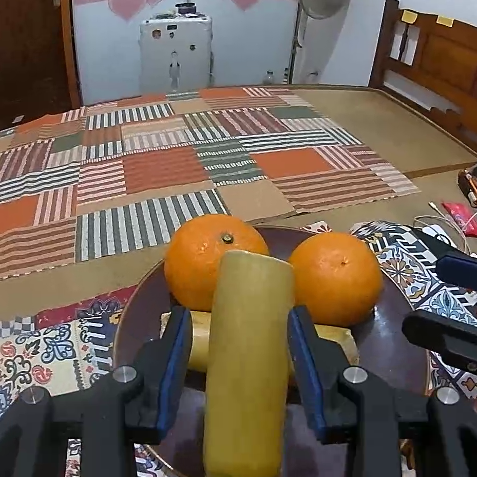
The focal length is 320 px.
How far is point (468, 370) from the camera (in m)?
0.095
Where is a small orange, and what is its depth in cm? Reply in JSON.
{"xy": [196, 250], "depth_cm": 17.9}
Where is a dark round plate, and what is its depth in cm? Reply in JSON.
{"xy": [310, 468], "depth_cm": 12.7}
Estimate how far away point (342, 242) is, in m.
0.190
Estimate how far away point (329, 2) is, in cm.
131.3
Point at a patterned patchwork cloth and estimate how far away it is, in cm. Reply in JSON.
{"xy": [88, 183], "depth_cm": 64.7}
